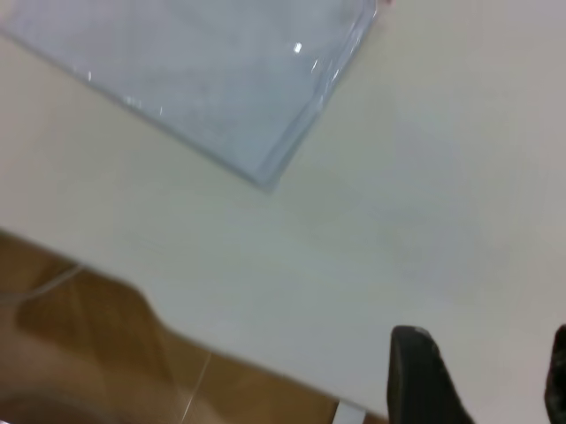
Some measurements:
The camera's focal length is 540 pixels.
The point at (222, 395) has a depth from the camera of 565 millimetres.
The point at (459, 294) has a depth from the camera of 470 millimetres.
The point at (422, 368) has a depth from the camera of 101 millimetres.
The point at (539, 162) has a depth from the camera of 520 millimetres.
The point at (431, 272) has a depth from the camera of 477 millimetres.
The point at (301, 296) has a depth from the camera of 465 millimetres.
